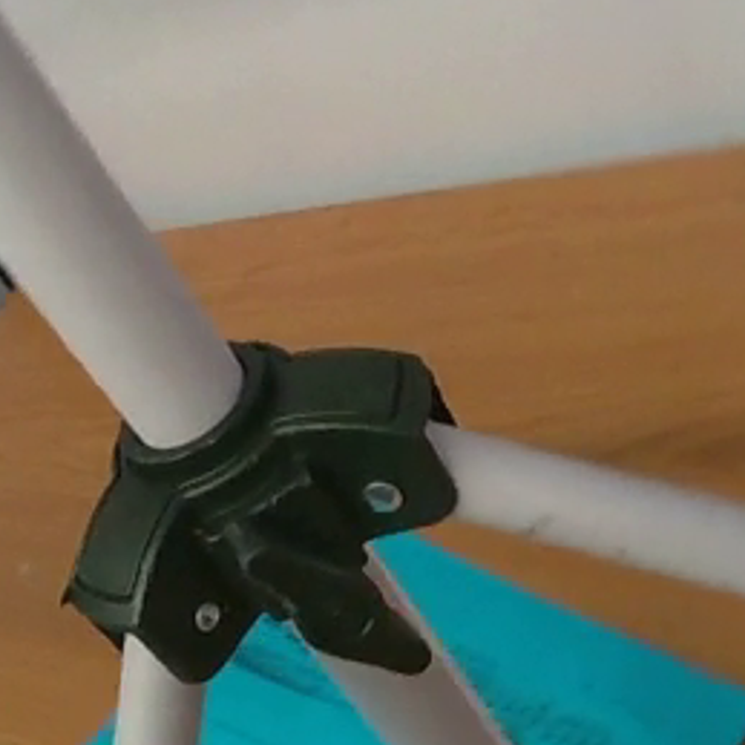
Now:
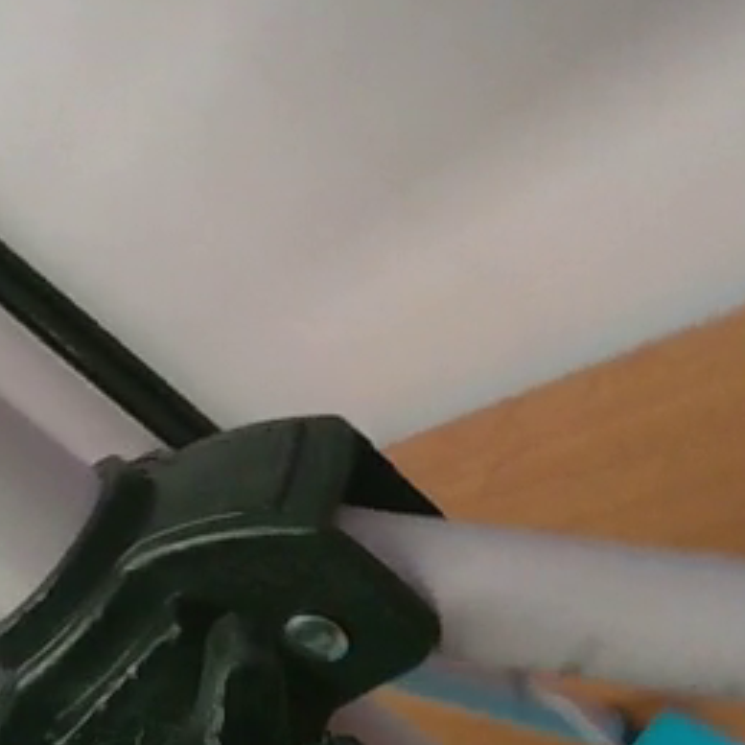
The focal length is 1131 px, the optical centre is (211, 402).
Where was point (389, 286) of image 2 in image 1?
[189, 86]
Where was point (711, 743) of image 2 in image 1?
hidden
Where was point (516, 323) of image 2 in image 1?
[294, 149]
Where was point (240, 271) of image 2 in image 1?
[46, 35]
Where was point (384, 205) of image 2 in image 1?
[205, 9]
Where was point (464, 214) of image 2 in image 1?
[276, 38]
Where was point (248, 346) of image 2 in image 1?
hidden
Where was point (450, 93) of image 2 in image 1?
out of view
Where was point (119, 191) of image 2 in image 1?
out of view
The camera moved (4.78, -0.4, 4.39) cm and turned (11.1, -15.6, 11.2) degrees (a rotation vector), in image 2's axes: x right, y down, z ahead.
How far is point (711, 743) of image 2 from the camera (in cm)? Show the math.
Match in image 1: hidden, so can't triangulate
Depth by eye ≈ 36.8 cm
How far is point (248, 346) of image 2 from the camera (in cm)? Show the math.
Match in image 1: hidden, so can't triangulate
Depth by eye ≈ 77.5 cm
